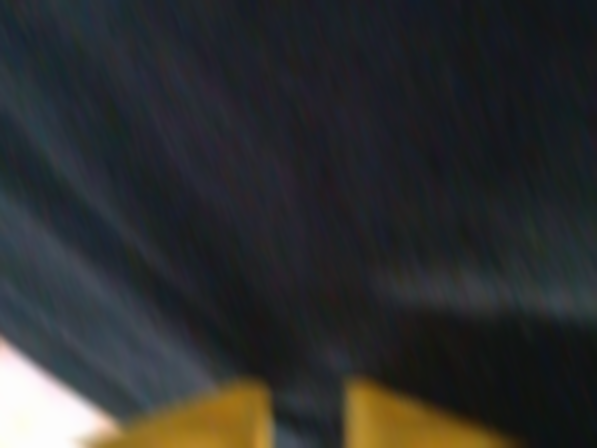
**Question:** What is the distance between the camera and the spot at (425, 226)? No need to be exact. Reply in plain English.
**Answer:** Somewhere near 70 mm.

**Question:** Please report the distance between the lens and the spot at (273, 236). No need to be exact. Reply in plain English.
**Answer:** Approximately 85 mm.

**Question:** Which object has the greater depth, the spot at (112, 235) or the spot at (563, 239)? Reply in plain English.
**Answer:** The spot at (112, 235), I'd say.

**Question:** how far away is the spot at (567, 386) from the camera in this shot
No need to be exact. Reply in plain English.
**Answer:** It's about 67 mm away.

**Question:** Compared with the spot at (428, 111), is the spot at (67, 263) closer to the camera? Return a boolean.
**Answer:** false

